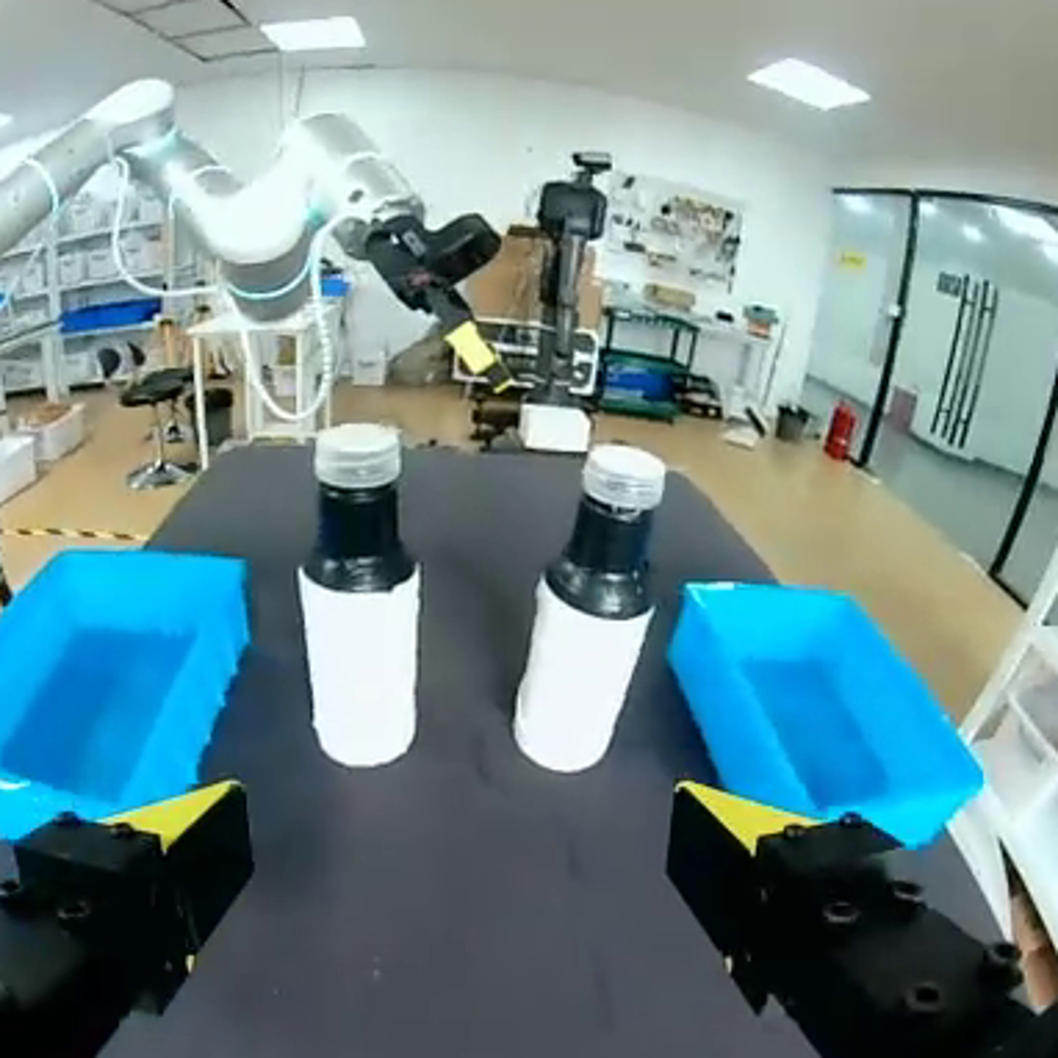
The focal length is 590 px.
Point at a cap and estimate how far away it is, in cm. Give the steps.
Pixel: (361, 452)
Opposite edges: (317, 456), (400, 456)
Size in the image = 400 - 317 = 83 px
Real size ~ 3.8 cm
Depth = focal length * real size / size in the image = 590 * 3.8 / 83 = 27.0 cm
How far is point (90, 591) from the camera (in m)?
0.386
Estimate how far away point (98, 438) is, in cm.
273.0
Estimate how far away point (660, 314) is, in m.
3.854
